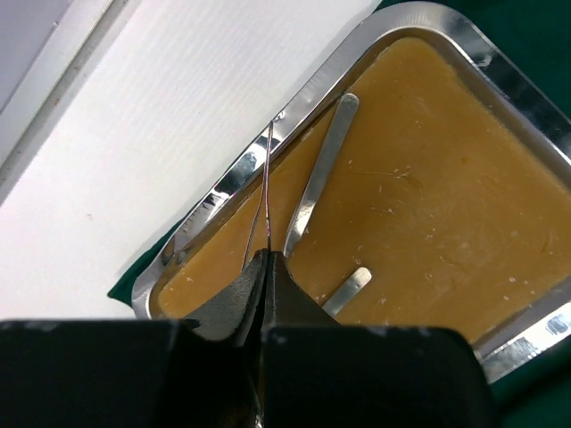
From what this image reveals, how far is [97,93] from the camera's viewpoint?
21.3cm

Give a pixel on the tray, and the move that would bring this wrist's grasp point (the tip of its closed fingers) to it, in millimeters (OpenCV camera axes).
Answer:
(521,94), offset (117, -76, 15)

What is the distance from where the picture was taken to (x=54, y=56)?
0.215 metres

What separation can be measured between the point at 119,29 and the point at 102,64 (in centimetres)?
2.3

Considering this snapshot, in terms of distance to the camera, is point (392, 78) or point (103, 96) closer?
point (392, 78)

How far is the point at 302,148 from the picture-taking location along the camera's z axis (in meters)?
0.195

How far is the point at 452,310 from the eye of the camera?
0.662ft

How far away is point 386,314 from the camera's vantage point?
21.0 centimetres

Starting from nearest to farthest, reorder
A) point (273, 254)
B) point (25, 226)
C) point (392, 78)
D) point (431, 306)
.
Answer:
point (273, 254)
point (392, 78)
point (431, 306)
point (25, 226)

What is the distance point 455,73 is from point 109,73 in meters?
0.194

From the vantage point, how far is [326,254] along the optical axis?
20.8cm

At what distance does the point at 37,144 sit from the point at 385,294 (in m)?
0.246

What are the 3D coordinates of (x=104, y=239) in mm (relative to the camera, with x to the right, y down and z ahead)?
(-121, 15, 236)

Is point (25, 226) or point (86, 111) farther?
point (25, 226)

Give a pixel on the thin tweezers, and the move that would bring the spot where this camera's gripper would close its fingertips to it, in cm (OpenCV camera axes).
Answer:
(266, 178), offset (-0.5, -3.9, 4.6)

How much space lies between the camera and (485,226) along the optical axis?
18.8 cm

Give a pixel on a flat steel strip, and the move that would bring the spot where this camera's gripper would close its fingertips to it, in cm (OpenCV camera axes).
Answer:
[321, 169], offset (2.6, -4.4, 4.6)

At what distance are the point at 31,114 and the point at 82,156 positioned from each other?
1.75 inches

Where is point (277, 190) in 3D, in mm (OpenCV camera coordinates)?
(-3, -16, 202)

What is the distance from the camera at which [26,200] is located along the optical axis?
0.240m
